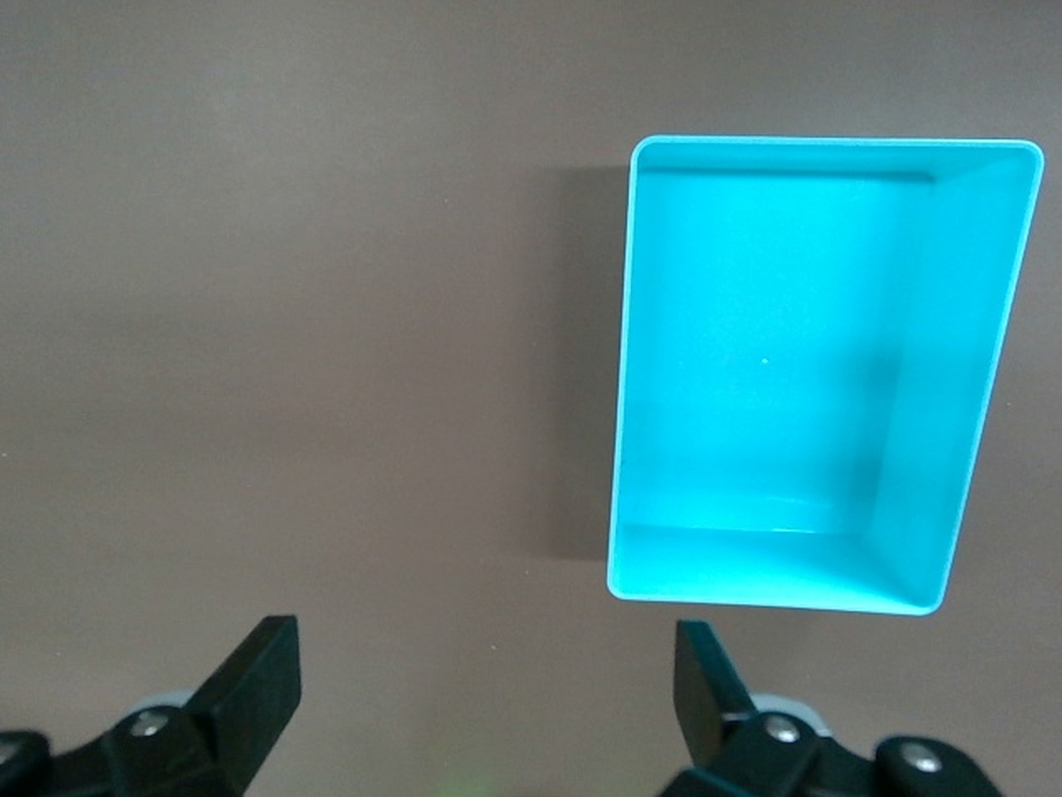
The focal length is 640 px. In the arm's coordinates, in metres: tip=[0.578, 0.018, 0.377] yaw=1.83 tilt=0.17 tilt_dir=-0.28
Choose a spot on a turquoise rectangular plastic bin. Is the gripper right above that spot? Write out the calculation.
Turquoise rectangular plastic bin: at (817, 299)
Where the gripper would land: (556, 355)
Offset right in the picture ≈ 0.204 m
Offset up in the picture ≈ 0.046 m
Picture right, in the arm's axes = (cos(yaw), sin(yaw)) = (cos(1.83), sin(1.83)) = (-0.256, 0.967)
Picture up, in the arm's axes = (-sin(yaw), cos(yaw)) = (-0.967, -0.256)
Move = offset right × picture right + offset up × picture up = 0.204 × (-0.256, 0.967) + 0.046 × (-0.967, -0.256) = (-0.097, 0.185) m
Target = tip + move = (0.578, 0.018) + (-0.097, 0.185) = (0.481, 0.203) m
Distance to move = √((-0.097)² + 0.185²) = 0.209 m
Lined up (within 0.02 m)? 0.209 ≥ 0.02, so no
